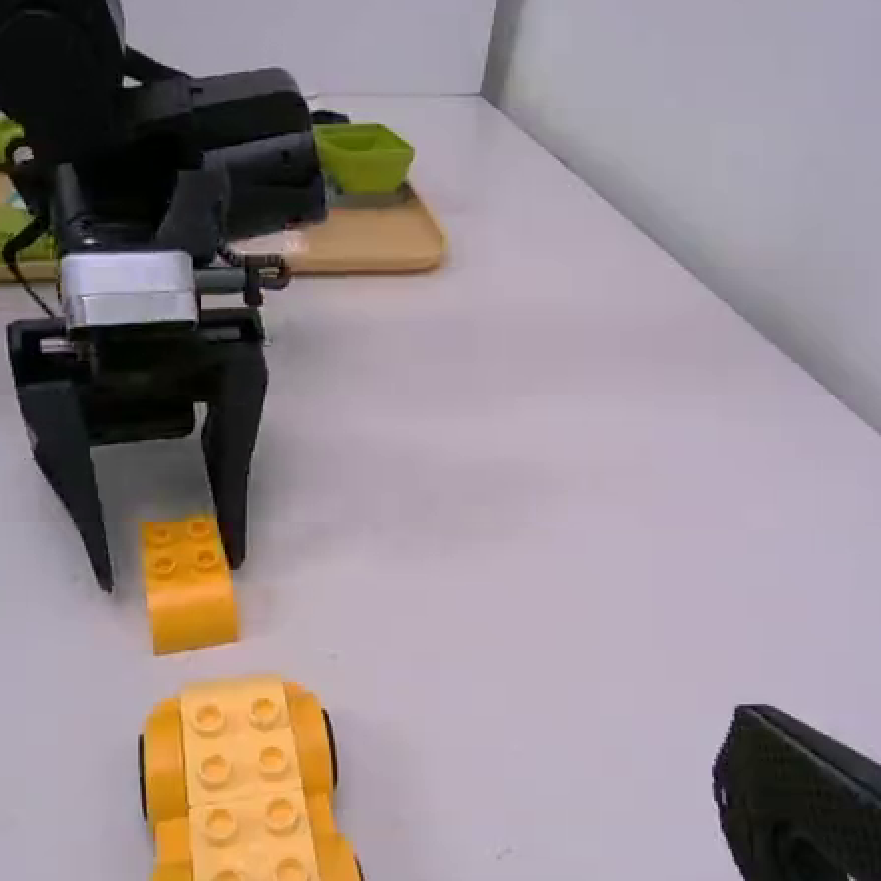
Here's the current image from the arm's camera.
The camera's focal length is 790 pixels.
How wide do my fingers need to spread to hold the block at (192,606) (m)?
0.031 meters or so.
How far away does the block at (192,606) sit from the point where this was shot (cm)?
I'd say 28.8 centimeters.
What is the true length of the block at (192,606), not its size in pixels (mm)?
Around 50 millimeters, longest side.
